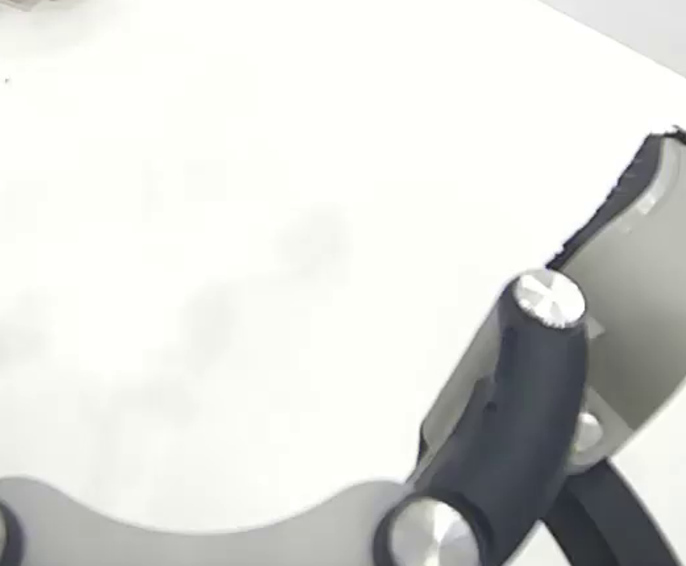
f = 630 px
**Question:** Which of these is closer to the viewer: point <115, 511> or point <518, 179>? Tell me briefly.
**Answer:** Going with point <115, 511>.

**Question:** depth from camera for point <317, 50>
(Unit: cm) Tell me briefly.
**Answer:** Depth: 45.1 cm.

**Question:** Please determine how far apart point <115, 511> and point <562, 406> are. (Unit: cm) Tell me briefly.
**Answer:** 30.1 cm

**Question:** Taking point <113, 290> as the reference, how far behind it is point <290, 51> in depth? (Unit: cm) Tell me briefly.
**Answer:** Just about 7.9 cm.

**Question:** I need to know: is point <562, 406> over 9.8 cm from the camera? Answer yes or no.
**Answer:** No.

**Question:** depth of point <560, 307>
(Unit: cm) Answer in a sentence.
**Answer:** It's about 8.2 cm away.

